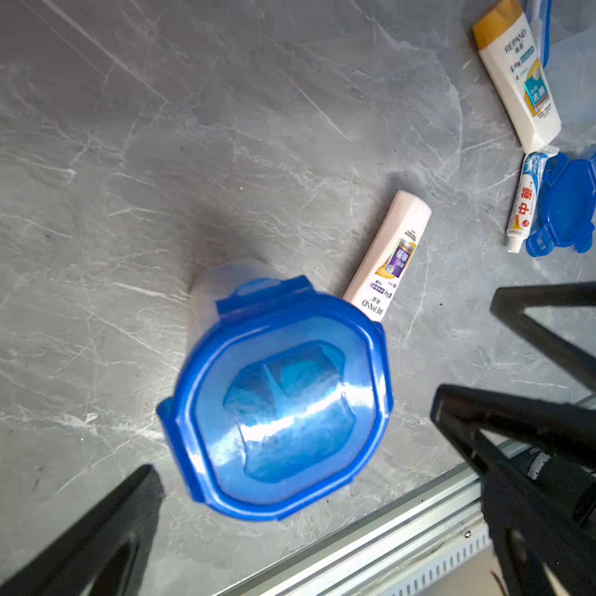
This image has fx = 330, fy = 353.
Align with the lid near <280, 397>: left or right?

left

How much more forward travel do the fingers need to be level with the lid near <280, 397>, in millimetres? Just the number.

24

